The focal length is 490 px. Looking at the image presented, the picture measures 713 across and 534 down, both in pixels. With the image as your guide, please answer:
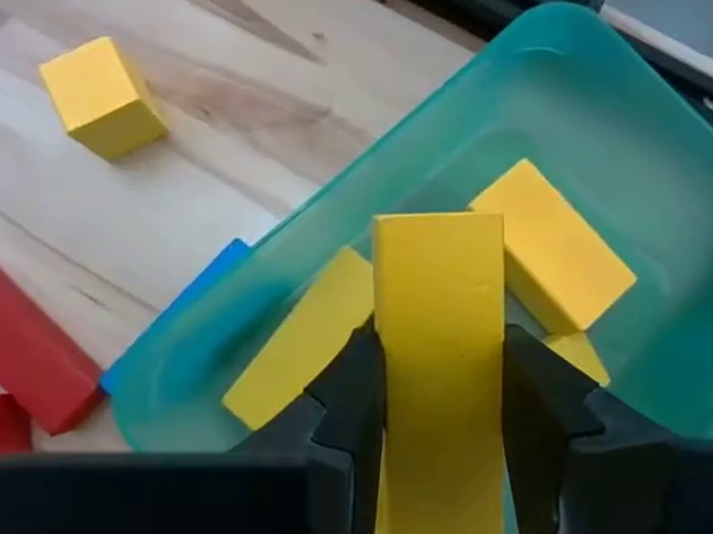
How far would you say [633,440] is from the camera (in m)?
0.06

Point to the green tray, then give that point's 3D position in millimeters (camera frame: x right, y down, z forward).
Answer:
(672, 174), at (117, -34, 176)

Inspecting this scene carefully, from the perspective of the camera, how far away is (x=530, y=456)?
0.07 m

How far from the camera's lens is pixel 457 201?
0.21 metres

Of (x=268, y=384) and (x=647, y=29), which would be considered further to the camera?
(x=647, y=29)

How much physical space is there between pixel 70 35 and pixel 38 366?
0.14 m

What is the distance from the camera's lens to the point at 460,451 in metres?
0.10

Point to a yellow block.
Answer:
[438, 321]

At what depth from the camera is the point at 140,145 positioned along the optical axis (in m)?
0.21

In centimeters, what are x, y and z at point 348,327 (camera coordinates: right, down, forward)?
(-0.3, 2.3, 18.3)

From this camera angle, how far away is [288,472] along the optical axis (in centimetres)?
3.6

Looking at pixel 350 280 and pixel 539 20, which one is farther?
pixel 350 280

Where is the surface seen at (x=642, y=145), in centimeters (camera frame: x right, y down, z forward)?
(10.9, -4.6, 18.1)

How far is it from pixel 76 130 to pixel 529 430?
18.9 centimetres

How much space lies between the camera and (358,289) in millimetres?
185

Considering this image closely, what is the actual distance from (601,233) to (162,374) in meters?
0.18

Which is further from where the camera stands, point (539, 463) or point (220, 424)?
point (220, 424)

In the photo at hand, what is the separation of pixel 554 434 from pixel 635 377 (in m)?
0.15

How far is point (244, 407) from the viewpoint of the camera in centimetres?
17.9
